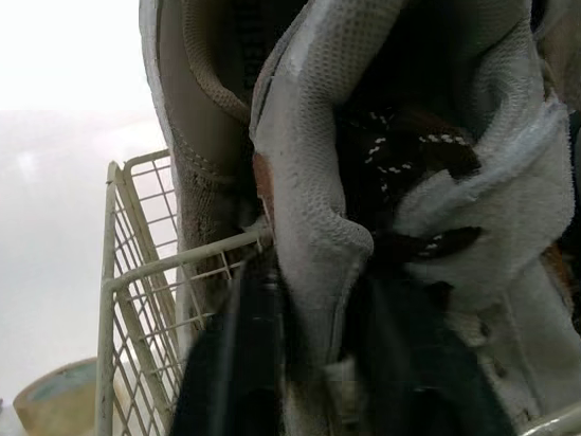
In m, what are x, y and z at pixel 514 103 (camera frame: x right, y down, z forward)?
(0.042, -0.021, 0.079)

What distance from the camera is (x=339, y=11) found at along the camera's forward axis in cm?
6.6

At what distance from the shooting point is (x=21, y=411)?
412 mm

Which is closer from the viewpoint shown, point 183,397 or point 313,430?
point 183,397

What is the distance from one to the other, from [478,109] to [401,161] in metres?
0.03

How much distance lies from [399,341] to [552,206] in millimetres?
42

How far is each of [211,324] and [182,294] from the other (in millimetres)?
75

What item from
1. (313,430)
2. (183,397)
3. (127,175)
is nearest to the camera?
(183,397)

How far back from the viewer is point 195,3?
0.378ft

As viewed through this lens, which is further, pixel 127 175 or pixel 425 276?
pixel 127 175

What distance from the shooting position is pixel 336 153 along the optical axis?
0.08 m

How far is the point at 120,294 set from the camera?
0.12m

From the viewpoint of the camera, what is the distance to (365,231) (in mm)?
71

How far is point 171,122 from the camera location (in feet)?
0.41

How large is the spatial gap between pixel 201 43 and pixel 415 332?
0.323 feet

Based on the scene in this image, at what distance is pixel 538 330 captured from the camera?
0.277ft

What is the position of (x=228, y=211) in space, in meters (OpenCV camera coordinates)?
(-0.020, -0.002, 0.136)

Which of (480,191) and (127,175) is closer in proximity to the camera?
(480,191)

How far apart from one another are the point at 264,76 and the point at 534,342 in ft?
0.25

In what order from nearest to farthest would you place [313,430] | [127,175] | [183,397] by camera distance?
[183,397] → [313,430] → [127,175]

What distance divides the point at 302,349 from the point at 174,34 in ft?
0.30

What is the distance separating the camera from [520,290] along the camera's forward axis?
81mm

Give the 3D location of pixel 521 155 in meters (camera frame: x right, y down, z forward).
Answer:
(0.040, -0.011, 0.073)
